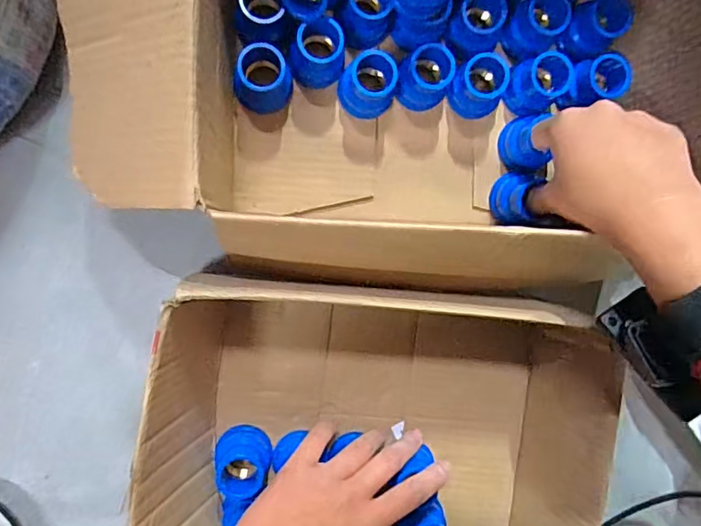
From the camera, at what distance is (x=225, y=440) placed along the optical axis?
39.2cm

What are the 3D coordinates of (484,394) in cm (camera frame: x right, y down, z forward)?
(10.9, 10.7, 42.4)

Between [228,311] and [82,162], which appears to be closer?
[82,162]

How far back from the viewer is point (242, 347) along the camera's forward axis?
393 millimetres

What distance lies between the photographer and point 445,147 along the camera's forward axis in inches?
16.05

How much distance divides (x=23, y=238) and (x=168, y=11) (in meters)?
0.211

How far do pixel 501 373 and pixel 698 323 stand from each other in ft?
0.658

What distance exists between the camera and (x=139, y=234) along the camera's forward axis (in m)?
0.385

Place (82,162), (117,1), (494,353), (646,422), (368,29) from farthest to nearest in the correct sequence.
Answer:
(646,422)
(494,353)
(368,29)
(82,162)
(117,1)

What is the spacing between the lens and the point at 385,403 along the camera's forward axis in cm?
41.9

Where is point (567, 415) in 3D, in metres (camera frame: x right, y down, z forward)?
(0.155, 0.109, 0.372)

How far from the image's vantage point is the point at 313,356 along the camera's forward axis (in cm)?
40.5

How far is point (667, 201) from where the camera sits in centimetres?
26.2

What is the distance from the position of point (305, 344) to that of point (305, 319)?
0.066 ft

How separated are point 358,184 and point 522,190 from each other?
4.75 inches

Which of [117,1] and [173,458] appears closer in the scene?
[117,1]

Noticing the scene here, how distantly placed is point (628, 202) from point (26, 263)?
0.393m

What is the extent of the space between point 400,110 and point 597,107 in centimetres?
14.3

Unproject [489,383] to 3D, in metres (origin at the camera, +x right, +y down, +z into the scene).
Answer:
(0.113, 0.097, 0.423)

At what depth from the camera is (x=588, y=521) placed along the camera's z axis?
1.137 ft

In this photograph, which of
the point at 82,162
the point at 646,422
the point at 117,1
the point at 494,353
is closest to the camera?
the point at 117,1

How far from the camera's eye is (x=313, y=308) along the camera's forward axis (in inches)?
15.64

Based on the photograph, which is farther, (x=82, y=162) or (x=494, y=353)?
(x=494, y=353)
